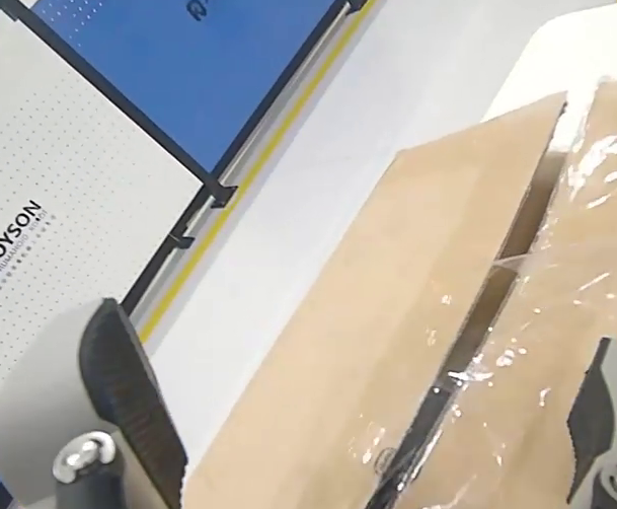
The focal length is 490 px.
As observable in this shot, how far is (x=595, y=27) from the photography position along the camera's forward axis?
19.90 inches

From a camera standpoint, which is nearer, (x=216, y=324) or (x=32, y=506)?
(x=32, y=506)

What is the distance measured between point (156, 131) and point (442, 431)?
2351 mm

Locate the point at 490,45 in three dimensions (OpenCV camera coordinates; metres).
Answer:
(0.666, -0.767, 1.802)

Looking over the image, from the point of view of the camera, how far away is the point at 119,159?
7.221ft

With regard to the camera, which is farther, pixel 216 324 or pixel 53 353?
pixel 216 324

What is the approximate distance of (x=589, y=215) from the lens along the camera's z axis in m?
0.165

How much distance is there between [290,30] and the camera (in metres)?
2.683

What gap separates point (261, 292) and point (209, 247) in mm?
570

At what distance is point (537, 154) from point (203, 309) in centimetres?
185.9

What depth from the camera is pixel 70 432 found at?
0.083 metres

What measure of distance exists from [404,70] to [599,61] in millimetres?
1738

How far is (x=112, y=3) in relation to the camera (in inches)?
84.34

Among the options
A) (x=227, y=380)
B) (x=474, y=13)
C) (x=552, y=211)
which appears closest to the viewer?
(x=552, y=211)

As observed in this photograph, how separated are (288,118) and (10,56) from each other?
117.9 cm

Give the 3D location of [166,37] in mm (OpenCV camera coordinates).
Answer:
(-621, -952, 2292)

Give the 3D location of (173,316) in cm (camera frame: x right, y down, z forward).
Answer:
(-56.0, 26.0, 205.8)

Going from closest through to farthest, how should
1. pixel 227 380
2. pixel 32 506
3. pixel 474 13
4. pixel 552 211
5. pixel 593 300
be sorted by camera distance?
pixel 32 506, pixel 593 300, pixel 552 211, pixel 227 380, pixel 474 13

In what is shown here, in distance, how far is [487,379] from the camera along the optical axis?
0.497 feet

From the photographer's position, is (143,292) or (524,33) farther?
(143,292)

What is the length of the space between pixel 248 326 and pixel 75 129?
3.695ft

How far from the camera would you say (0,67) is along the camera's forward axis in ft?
6.291

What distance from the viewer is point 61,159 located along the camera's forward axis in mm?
2062
